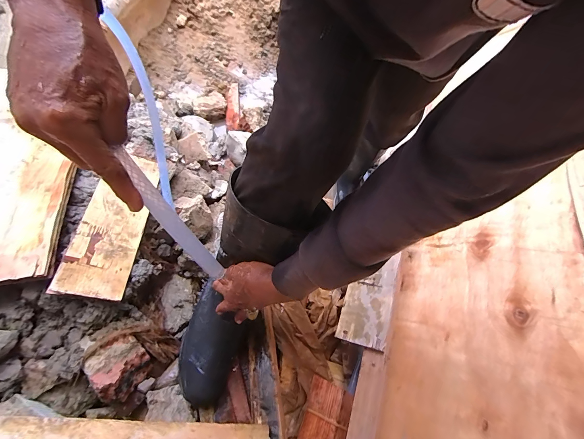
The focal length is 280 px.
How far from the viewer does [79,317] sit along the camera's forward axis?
510mm

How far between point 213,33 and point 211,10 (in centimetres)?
10.3

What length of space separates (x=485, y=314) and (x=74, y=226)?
843 millimetres

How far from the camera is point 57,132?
0.636ft

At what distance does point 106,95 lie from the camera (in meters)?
0.207

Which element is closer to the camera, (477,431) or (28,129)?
(28,129)

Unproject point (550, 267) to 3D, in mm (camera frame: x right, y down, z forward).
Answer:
(485, 90, 524)

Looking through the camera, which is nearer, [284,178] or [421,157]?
[421,157]

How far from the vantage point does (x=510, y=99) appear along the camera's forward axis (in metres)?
0.167

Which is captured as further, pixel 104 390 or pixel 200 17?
pixel 200 17

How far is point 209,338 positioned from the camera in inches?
20.51

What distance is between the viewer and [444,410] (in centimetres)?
50.3

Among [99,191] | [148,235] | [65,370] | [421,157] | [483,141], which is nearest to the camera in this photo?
[483,141]

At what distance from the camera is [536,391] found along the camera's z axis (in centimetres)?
44.1

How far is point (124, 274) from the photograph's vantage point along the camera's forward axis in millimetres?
542

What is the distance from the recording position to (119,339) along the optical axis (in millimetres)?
504

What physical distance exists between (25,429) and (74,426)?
6.0 centimetres

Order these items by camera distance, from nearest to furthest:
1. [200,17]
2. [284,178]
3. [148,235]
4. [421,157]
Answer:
[421,157] < [284,178] < [148,235] < [200,17]

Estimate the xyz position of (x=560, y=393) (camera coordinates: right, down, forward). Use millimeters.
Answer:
(407, 263, 424)

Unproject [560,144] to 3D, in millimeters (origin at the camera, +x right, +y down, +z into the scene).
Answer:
(159, -44, 165)

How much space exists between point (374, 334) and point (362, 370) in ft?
0.243

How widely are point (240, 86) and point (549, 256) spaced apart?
46.73 inches

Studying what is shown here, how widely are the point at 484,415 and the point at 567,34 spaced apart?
0.561m
